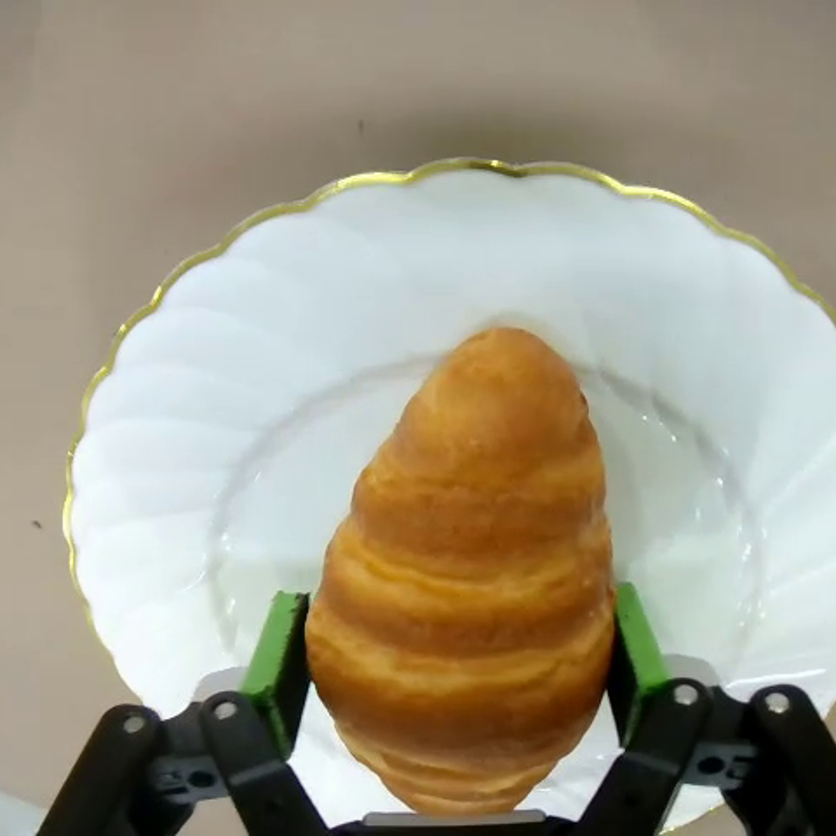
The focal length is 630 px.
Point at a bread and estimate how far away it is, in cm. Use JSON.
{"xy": [471, 558], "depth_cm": 11.1}
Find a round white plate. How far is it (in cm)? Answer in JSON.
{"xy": [222, 401], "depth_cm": 13.3}
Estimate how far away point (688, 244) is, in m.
0.106
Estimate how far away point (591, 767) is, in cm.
17.5
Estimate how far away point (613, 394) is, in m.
0.127
